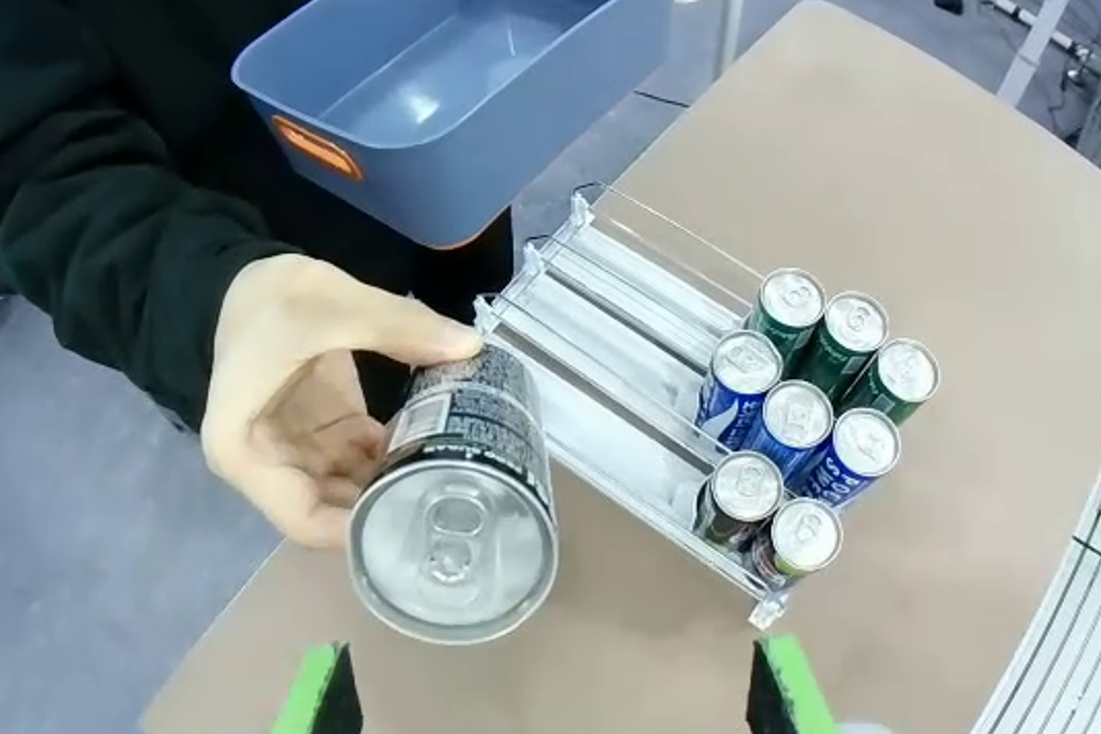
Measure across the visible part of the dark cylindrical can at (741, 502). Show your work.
Physical span: about 4.8 cm
Opposite edges: (709, 481), (766, 518)
Span in the image = sqrt((766 - 709)^2 + (518 - 481)^2) = 68 px
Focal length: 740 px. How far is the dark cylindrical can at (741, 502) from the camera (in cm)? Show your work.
Distance = focal length * physical span / span in the image = 740 * 4.8 / 68 = 52.2 cm
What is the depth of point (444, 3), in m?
0.523
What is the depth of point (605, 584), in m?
0.612
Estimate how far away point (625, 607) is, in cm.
60.5
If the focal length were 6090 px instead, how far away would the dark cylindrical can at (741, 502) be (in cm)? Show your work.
Distance = focal length * physical span / span in the image = 6090 * 4.8 / 68 = 429.9 cm
